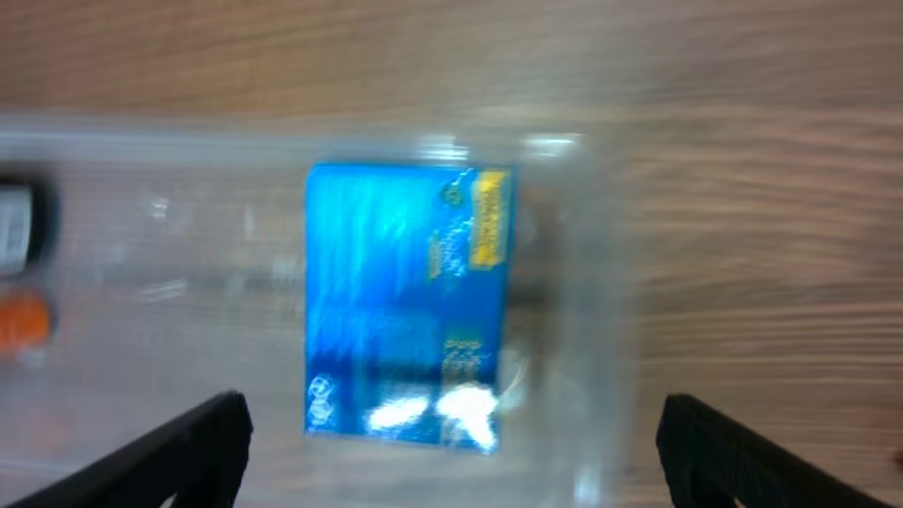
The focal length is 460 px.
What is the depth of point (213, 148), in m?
0.22
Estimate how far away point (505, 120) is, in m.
0.20
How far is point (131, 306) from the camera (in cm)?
23.7
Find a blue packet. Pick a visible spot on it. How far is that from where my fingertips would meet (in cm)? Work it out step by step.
Where the fingertips would meet: at (446, 420), depth: about 9.5 cm
Blue packet: at (409, 223), depth: about 16.7 cm
Forward = object depth - fingertip depth = 16.7 - 9.5 = 7.2 cm
Right of the fingertips: about -1.3 cm
Down from the fingertips: about -4.5 cm
Total distance = sqrt(forward^2 + right^2 + down^2) = sqrt(7.2^2 + (-1.3)^2 + (-4.5)^2) = 8.6 cm
